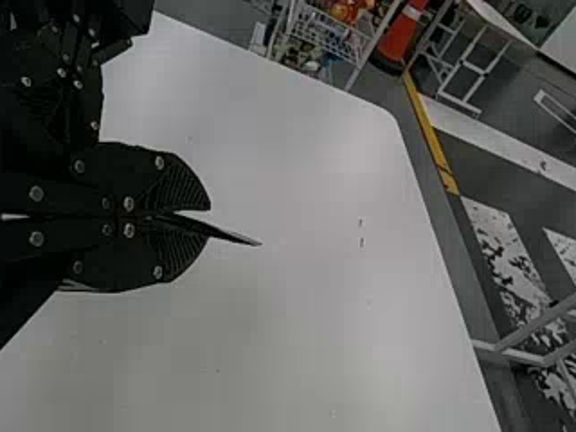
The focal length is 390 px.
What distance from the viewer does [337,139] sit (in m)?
0.671

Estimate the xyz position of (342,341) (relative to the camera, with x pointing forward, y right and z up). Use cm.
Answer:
(39.7, 5.7, -12.8)

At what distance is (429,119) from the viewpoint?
2.946 metres

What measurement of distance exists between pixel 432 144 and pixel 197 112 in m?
2.394

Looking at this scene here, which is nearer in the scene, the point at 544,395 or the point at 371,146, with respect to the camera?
the point at 371,146

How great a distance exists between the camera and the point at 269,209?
1.602 feet

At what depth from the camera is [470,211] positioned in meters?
2.221

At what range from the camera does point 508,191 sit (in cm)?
262.9

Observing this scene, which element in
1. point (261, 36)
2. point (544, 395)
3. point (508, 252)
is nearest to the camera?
point (544, 395)

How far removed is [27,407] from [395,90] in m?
3.207

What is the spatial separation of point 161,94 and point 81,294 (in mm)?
326

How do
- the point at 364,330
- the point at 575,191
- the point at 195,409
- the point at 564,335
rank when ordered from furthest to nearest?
the point at 575,191, the point at 564,335, the point at 364,330, the point at 195,409

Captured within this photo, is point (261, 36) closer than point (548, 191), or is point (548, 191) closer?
point (261, 36)

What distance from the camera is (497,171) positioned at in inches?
110.07

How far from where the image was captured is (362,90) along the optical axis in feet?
9.255

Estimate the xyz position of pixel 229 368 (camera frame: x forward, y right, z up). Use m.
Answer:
(0.337, -0.049, -0.129)

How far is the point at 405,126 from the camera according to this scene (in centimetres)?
267.8

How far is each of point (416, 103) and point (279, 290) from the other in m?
2.980

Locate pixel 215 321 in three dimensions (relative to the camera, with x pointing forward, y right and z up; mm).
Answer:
(362, -65, -95)

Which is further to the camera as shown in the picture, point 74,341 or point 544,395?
point 544,395

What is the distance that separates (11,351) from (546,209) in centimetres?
318.6

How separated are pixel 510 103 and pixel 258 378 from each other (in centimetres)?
501.4

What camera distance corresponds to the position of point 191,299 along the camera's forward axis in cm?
36.8
